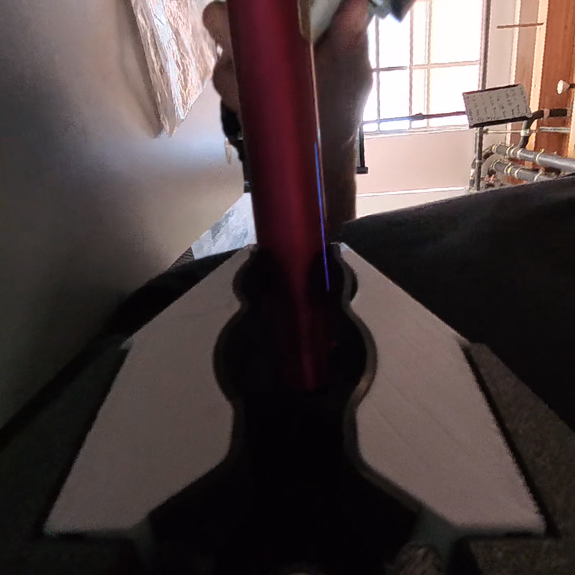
1. The spot at (396, 239) vs the spot at (81, 164), which is nearer the lens?
the spot at (81, 164)
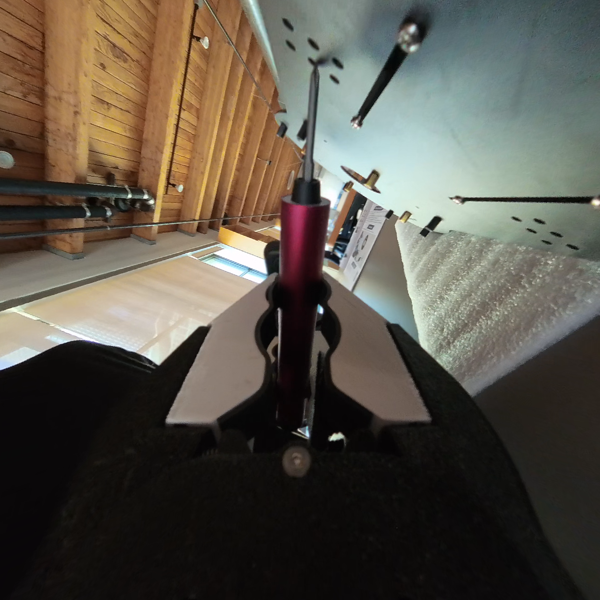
2. The spot at (77, 128) vs the spot at (12, 336), which is nearer the lens?
the spot at (12, 336)
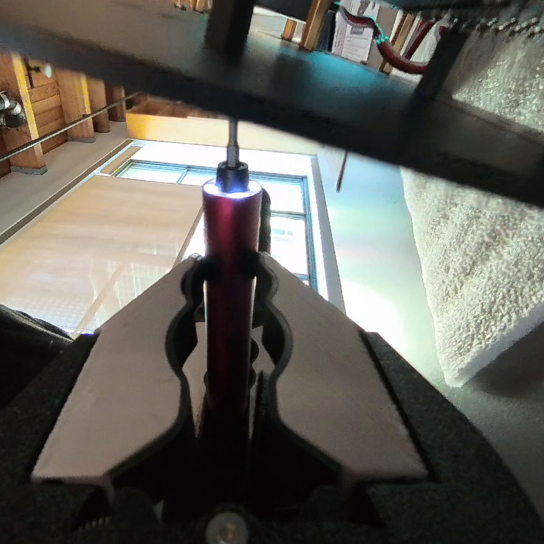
3. The spot at (44, 157) vs the spot at (102, 399), which is nearer the lens?
the spot at (102, 399)
